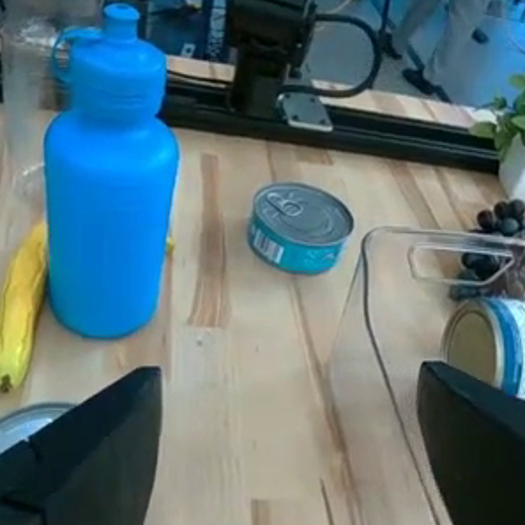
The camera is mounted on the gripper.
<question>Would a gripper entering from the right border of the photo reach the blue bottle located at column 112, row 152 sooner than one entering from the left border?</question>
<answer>no</answer>
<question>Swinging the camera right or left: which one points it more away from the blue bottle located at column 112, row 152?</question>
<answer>right</answer>
